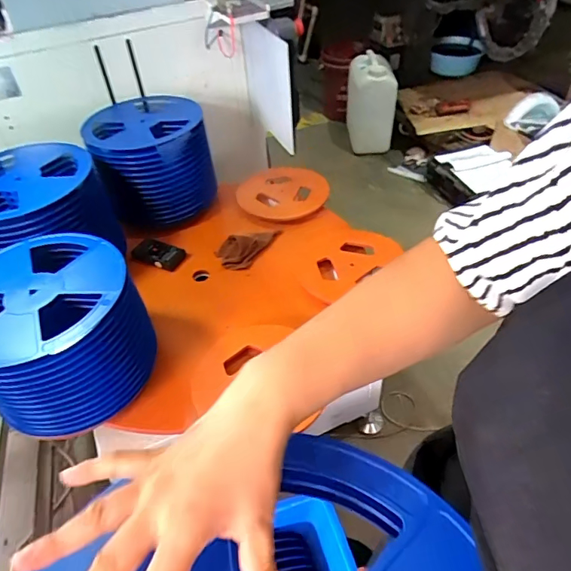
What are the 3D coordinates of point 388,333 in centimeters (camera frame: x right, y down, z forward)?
(7.1, 3.3, 32.5)

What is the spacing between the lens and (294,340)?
32.5 centimetres

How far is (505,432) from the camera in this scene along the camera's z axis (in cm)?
24.9

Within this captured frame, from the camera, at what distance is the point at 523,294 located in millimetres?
306

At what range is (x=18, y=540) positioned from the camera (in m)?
1.233

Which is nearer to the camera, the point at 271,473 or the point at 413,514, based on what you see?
the point at 271,473

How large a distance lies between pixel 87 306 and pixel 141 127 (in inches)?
25.26

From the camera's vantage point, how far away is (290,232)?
4.271ft

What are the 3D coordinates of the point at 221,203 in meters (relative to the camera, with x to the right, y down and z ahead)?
(-0.193, -0.245, 1.408)

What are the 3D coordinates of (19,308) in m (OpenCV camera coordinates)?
(-0.464, 0.040, 0.819)

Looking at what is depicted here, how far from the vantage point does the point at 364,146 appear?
8.502 ft

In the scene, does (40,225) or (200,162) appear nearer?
(40,225)

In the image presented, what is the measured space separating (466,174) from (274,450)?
2.106 metres

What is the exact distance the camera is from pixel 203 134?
1319 mm

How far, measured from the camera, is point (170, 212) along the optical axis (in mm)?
1342

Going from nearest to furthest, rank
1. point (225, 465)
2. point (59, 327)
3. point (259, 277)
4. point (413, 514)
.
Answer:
point (225, 465), point (413, 514), point (59, 327), point (259, 277)

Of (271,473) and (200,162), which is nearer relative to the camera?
(271,473)

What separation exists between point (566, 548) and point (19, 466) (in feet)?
4.657

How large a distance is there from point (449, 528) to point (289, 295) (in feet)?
2.737

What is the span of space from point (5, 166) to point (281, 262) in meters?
0.795

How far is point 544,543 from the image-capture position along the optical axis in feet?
0.730

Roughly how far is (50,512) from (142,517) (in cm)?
127.7

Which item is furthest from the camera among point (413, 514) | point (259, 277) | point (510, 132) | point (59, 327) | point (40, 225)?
point (510, 132)
